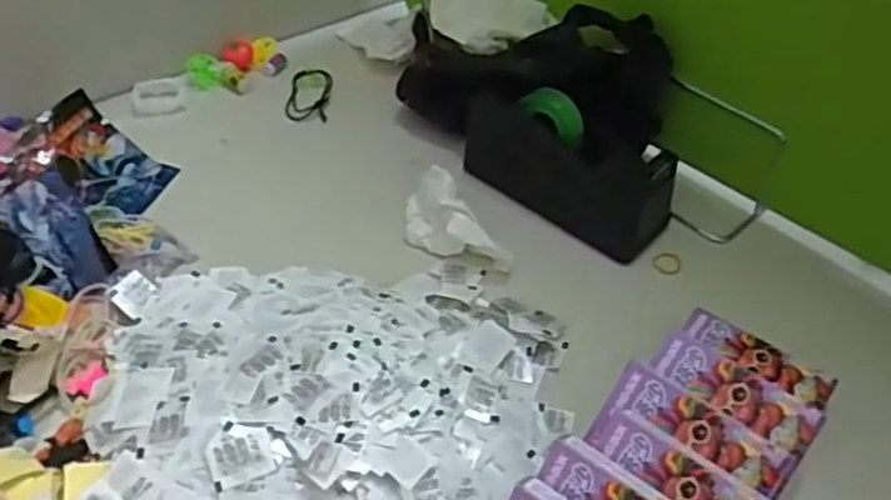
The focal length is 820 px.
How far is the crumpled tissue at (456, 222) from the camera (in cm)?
56.1
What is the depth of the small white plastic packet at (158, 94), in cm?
66.7
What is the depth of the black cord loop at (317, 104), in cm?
68.4
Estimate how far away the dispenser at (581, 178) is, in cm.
58.4
